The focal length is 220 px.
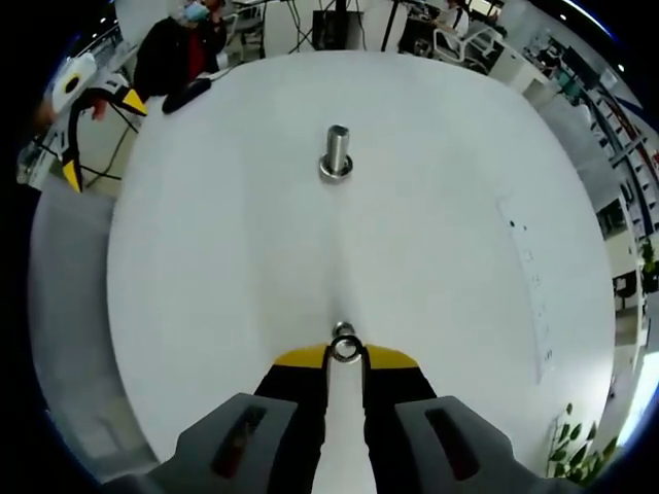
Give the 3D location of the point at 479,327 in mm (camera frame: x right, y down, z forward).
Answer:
(159, 85, 197)

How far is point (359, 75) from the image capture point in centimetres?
30.4

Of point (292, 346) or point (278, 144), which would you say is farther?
point (278, 144)

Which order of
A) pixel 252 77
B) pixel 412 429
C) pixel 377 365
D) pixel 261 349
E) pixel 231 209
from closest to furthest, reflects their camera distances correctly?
1. pixel 412 429
2. pixel 377 365
3. pixel 261 349
4. pixel 231 209
5. pixel 252 77

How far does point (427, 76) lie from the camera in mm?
333

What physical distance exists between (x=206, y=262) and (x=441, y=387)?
0.902 feet

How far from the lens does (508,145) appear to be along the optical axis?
296 millimetres

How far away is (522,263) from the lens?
0.737ft

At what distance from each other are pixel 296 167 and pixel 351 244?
0.110m

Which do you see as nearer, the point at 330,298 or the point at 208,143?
the point at 330,298

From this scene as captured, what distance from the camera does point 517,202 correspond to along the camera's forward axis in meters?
0.254

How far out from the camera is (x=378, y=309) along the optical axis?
0.645 feet

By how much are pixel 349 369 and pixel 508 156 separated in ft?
1.410

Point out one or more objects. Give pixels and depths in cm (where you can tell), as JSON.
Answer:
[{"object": "ring", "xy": [345, 348]}, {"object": "large bolt", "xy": [335, 153], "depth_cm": 19.0}]

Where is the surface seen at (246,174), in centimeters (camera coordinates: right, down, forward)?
(-10.5, -9.0, 22.6)

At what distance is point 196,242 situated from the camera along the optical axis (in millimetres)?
200

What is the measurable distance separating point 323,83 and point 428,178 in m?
0.238

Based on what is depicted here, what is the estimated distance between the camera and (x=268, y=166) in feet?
0.757
